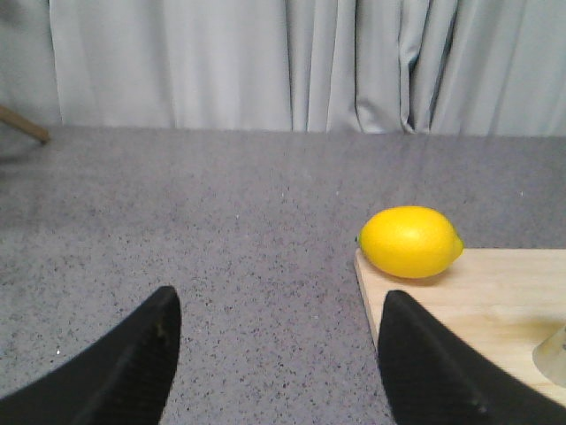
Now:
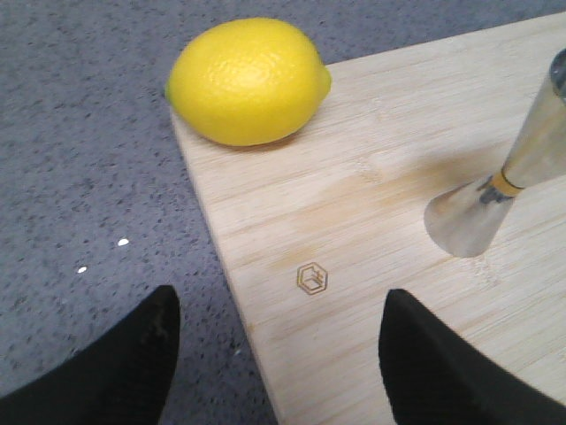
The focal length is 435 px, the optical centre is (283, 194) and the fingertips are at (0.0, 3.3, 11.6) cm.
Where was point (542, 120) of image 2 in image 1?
out of view
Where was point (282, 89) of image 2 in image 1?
[429, 241]
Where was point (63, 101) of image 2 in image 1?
[294, 241]
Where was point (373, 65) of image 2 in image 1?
[501, 254]
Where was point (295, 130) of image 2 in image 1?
[436, 273]
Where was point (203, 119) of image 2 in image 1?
[378, 252]
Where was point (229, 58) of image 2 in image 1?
[399, 221]
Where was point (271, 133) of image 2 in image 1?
[420, 271]
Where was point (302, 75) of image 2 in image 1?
[442, 236]
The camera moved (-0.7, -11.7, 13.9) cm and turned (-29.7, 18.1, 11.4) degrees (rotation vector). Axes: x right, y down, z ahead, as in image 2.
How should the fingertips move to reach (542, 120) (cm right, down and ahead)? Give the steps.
Same point in image 1: out of view, so can't triangulate
Estimated depth ≈ 17.0 cm
Right of the camera ≈ 10.0 cm
Down from the camera ≈ -2.8 cm
Offset = (right, down, depth) − fingertips = (10.0, -2.8, 17.0) − (0.0, 3.3, 11.6) = (10.0, -6.1, 5.4) cm
Is that point where the fingertips would close? no
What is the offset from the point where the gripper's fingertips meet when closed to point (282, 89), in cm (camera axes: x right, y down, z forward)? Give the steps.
Same point in image 1: (429, 241)
Lens distortion: small
With the camera's turn undone = (429, 241) rotated by (29.7, -18.1, -11.4) degrees = (274, -10)
Shift in y = -10 − 89 = -99 px
Pixels from centre = -10 − 194 = -204 px
Depth = (focal length × move down − pixels from centre × move ahead) ÷ shift = (435 × (-11.7) − (-204) × 13.9) ÷ (-99) = (-5089.5 − (-2835.6)) ÷ (-99) = -2253.9 ÷ (-99) = 22.8 cm
Right of the camera = (x − centre x) × depth ÷ focal length = (282 − 283) × 22.8 ÷ 435 = -0.1 cm
Down from the camera = (y − centre y) × depth ÷ focal length = (89 − 194) × 22.8 ÷ 435 = -5.5 cm
Offset = (right, down, depth) − fingertips = (-0.1, -5.5, 22.8) − (0.0, 3.3, 11.6) = (-0.1, -8.8, 11.2) cm
Is that point where the fingertips would close? no
